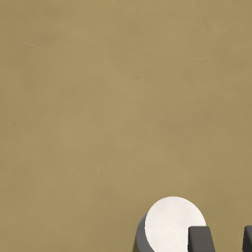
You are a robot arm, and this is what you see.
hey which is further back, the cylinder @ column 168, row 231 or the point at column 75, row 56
point at column 75, row 56
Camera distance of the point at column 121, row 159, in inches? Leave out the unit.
12.4
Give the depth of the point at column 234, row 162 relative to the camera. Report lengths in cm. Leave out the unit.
33.1
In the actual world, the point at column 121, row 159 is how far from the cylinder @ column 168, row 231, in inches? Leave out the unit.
3.0
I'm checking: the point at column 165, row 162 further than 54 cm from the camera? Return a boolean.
false
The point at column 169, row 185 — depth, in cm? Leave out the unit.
31.2
